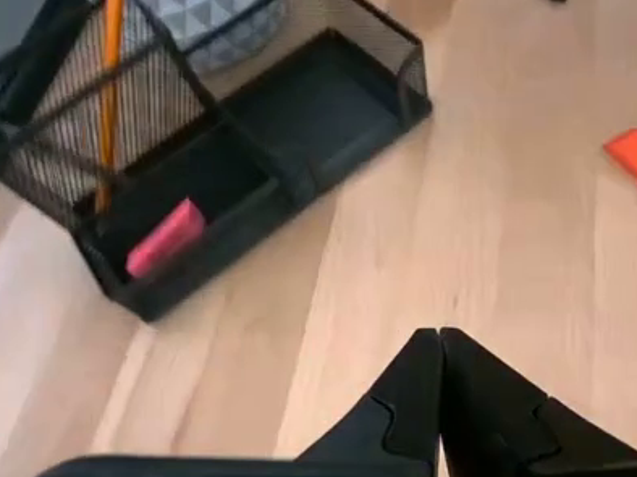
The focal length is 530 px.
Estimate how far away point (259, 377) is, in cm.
26.0
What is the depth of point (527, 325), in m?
0.25
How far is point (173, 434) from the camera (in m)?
0.25
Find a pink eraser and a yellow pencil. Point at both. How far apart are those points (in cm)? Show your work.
Pink eraser: pixel (181, 227), depth ≈ 28.9 cm
Yellow pencil: pixel (109, 144), depth ≈ 25.8 cm
Offset in the image plane ≈ 4.6 cm
Depth offset = 28.9 - 25.8 = 3.1 cm
Distance = √(offset in the image plane² + depth offset²) = √(4.6² + 3.1²) = 5.5 cm
